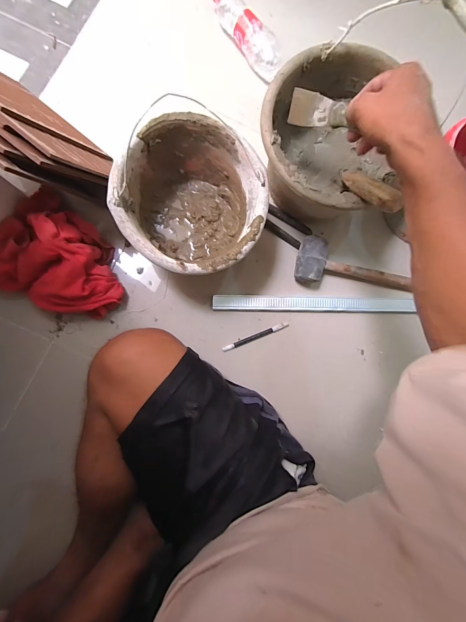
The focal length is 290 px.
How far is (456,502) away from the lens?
0.549ft

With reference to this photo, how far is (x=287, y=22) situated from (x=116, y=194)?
66.0cm

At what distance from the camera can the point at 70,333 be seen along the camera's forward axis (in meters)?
0.58

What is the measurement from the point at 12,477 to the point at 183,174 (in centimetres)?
66.5

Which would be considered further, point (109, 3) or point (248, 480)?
point (109, 3)

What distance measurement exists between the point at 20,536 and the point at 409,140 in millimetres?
853

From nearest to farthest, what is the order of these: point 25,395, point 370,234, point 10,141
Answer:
point 10,141 < point 25,395 < point 370,234

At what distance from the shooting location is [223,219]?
0.58m

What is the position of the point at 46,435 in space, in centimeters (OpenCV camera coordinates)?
(-35.9, 23.9, 57.0)

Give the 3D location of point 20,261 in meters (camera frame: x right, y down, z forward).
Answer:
(-0.372, -0.087, 0.513)

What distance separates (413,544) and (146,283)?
55.0 cm

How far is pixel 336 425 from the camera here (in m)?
0.62

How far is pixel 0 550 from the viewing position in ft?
1.76

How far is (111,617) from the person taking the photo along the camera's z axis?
462mm

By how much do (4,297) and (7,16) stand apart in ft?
2.14

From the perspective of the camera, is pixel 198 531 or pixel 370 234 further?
pixel 370 234

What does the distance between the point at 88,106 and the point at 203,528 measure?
0.83m

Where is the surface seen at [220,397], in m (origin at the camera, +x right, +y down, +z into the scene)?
(-0.019, 0.132, 0.446)

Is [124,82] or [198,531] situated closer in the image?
[198,531]

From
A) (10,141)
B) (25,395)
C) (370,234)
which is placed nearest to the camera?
(10,141)

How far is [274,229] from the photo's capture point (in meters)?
0.62

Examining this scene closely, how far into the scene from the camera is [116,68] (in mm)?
657

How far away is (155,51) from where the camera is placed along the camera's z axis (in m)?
0.69
